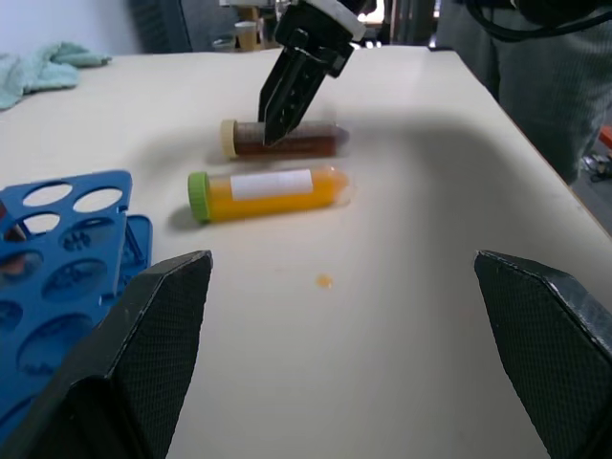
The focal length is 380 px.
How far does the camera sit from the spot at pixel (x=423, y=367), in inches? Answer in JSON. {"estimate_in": 6.6}
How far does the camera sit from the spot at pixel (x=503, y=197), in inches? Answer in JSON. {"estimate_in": 10.7}
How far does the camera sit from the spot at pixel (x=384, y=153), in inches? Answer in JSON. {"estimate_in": 13.0}
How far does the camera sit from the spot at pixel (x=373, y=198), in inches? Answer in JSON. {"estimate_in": 11.0}
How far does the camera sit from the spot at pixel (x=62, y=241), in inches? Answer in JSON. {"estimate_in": 7.5}
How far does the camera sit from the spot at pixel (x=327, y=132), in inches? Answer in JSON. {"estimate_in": 13.0}
